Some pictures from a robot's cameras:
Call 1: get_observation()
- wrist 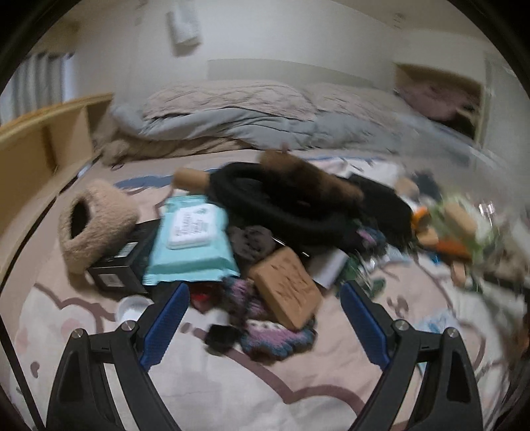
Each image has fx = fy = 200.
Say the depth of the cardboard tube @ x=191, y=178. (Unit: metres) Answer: 0.318
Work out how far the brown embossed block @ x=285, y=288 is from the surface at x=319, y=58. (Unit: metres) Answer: 1.369
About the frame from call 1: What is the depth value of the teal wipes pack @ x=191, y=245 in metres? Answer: 0.216
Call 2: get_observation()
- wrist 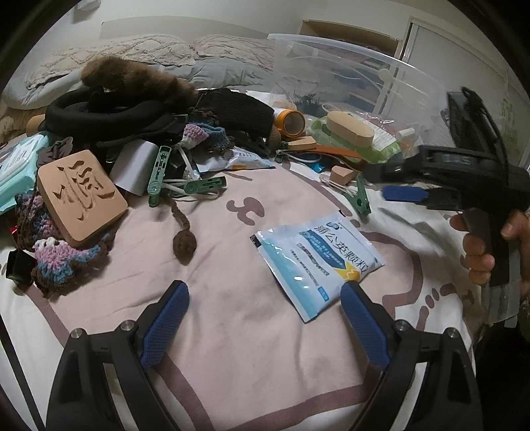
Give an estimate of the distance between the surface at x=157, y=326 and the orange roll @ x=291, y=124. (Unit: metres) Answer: 0.283
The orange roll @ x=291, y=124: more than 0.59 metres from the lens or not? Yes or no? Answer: No
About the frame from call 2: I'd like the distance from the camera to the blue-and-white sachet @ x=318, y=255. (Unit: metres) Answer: 0.137
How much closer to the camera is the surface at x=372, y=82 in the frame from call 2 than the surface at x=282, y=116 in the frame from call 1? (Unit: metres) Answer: 0.325
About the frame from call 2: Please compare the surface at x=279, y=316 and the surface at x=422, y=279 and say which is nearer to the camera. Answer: surface at x=279, y=316
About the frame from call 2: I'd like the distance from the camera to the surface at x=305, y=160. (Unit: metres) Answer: 0.268
